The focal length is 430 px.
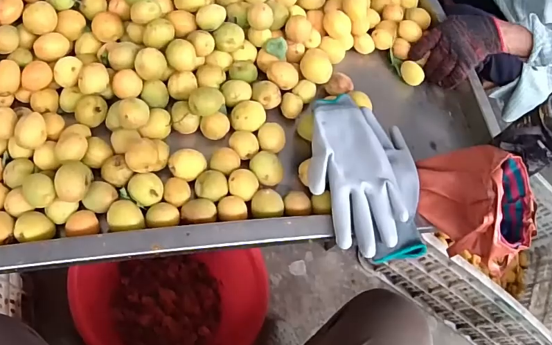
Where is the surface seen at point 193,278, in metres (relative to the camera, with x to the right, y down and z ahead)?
(-0.165, 0.212, 0.821)

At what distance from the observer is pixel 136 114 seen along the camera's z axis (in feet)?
1.52

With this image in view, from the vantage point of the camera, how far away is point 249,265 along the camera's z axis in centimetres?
66.1

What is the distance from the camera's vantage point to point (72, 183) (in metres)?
0.41

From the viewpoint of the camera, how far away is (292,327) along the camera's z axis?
0.85 m

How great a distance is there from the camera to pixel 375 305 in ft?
1.61

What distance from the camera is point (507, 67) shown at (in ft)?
2.74

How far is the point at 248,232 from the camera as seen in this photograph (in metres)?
0.44

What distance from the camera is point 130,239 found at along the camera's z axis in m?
0.41

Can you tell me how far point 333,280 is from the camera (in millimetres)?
926
